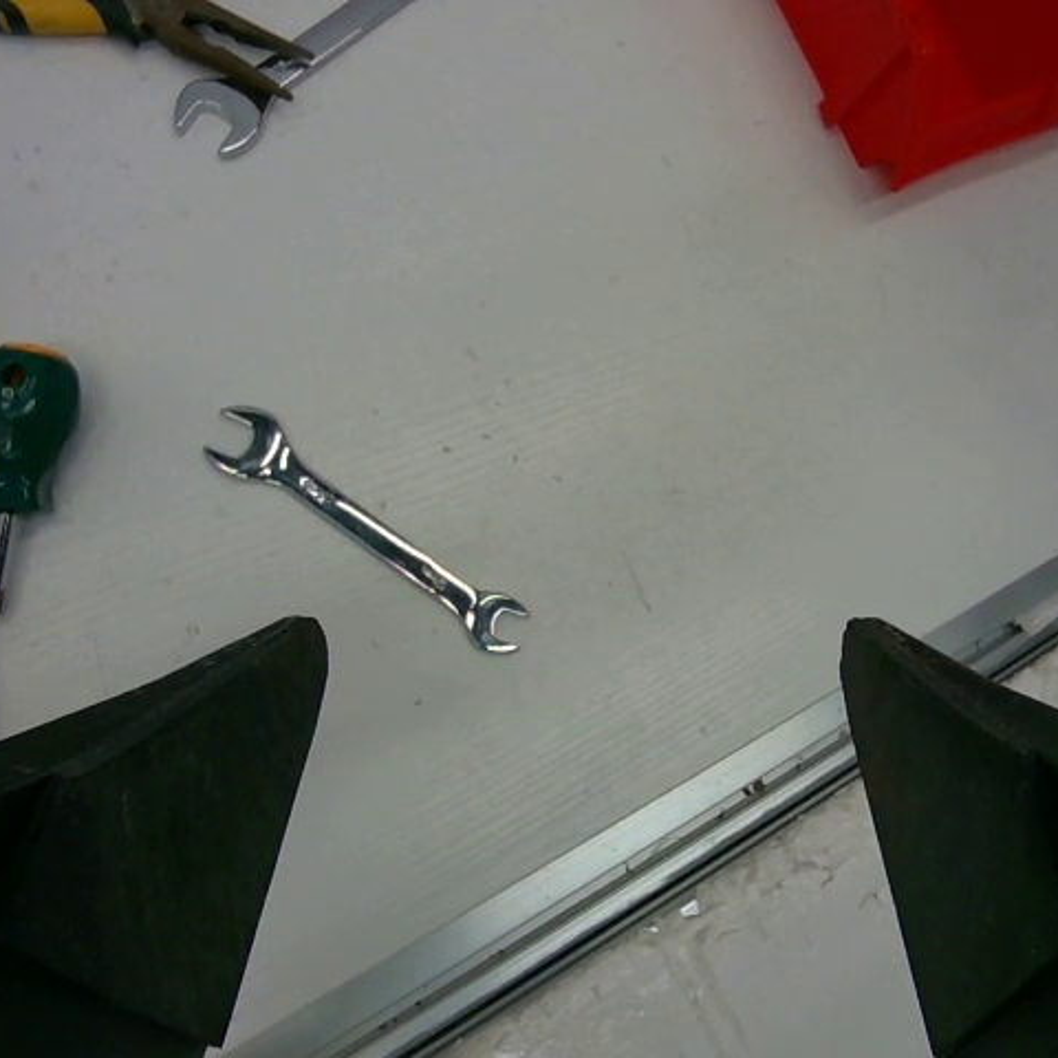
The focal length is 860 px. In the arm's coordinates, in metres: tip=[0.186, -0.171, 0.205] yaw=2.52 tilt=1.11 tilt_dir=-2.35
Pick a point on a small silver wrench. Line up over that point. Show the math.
Small silver wrench: pixel (366, 532)
Going straight down, the gripper lands at: (445, 681)
Error right in the picture ≈ -0.035 m
Error up in the picture ≈ 0.059 m
Picture right, in the arm's axes = (cos(yaw), sin(yaw)) = (cos(2.52), sin(2.52)) = (-0.813, 0.582)
Picture up, in the arm's axes = (-sin(yaw), cos(yaw)) = (-0.582, -0.813)
Move = error right * picture right + error up * picture up = -0.035 * (-0.813, 0.582) + 0.059 * (-0.582, -0.813) = (-0.006, -0.068) m
New position = tip + move = (0.186, -0.171) + (-0.006, -0.068) = (0.180, -0.239) m
Distance to move = sqrt((-0.006)^2 + (-0.068)^2) = 0.068 m
Lined up already (within 0.02 m)? 0.068 >= 0.02, so no
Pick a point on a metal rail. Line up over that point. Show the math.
Metal rail: pixel (785, 761)
Going straight down, the gripper lands at: (445, 681)
Error right in the picture ≈ 0.153 m
Error up in the picture ≈ -0.034 m
Picture right, in the arm's axes = (cos(yaw), sin(yaw)) = (cos(2.52), sin(2.52)) = (-0.813, 0.582)
Picture up, in the arm's axes = (-sin(yaw), cos(yaw)) = (-0.582, -0.813)
Move = error right * picture right + error up * picture up = 0.153 * (-0.813, 0.582) + (-0.034) * (-0.582, -0.813) = (-0.105, 0.117) m
New position = tip + move = (0.186, -0.171) + (-0.105, 0.117) = (0.081, -0.054) m
Distance to move = sqrt((-0.105)^2 + 0.117^2) = 0.157 m
Lined up already (within 0.02 m)? 0.157 >= 0.02, so no
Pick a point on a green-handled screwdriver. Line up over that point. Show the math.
Green-handled screwdriver: pixel (18, 419)
Going straight down, the gripper lands at: (445, 681)
Error right in the picture ≈ -0.152 m
Error up in the picture ≈ 0.085 m
Picture right, in the arm's axes = (cos(yaw), sin(yaw)) = (cos(2.52), sin(2.52)) = (-0.813, 0.582)
Picture up, in the arm's axes = (-sin(yaw), cos(yaw)) = (-0.582, -0.813)
Move = error right * picture right + error up * picture up = -0.152 * (-0.813, 0.582) + 0.085 * (-0.582, -0.813) = (0.074, -0.158) m
New position = tip + move = (0.186, -0.171) + (0.074, -0.158) = (0.260, -0.329) m
Distance to move = sqrt(0.074^2 + (-0.158)^2) = 0.174 m
Lined up already (within 0.02 m)? 0.174 >= 0.02, so no
